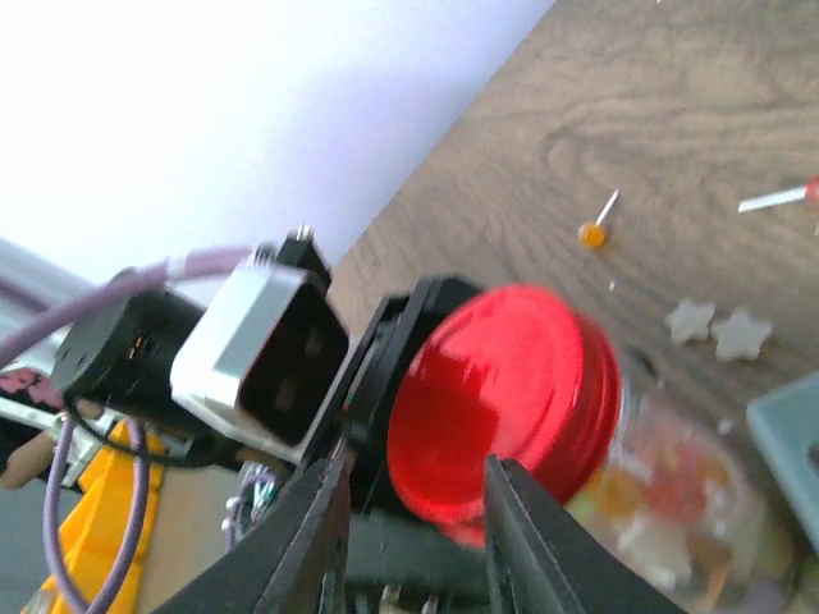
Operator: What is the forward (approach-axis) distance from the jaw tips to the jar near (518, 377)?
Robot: 0.030 m
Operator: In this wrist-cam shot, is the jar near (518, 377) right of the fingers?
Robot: Yes
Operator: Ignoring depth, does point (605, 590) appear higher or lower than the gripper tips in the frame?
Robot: Lower
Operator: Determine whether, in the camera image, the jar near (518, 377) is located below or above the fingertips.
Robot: Above
